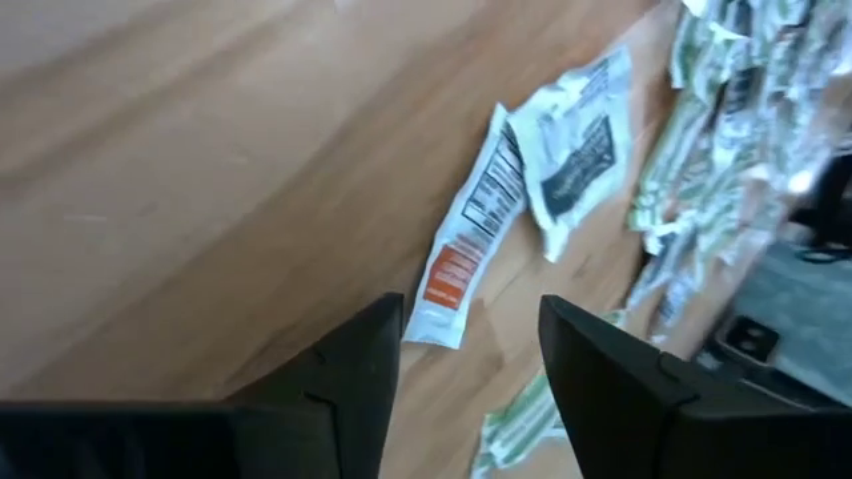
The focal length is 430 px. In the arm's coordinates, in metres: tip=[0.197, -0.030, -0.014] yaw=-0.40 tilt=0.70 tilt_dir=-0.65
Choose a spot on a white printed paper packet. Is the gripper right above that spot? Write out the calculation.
White printed paper packet: at (469, 221)
Spot straight below the gripper: (468, 318)
Error right in the image: about -0.005 m
Error up in the image: about 0.029 m
Image right, in the arm's axes = (cos(yaw), sin(yaw)) = (cos(-0.40), sin(-0.40)) = (0.921, -0.389)
Image up, in the arm's axes = (-sin(yaw), cos(yaw)) = (0.389, 0.921)
Move = error right * image right + error up * image up = -0.005 * (0.921, -0.389) + 0.029 * (0.389, 0.921) = (0.007, 0.029) m
Goal = tip + move = (0.197, -0.030) + (0.007, 0.029) = (0.204, -0.001) m
Length of the move = sqrt(0.007^2 + 0.029^2) = 0.030 m
Lined up (within 0.02 m)? 0.030 >= 0.02, so no
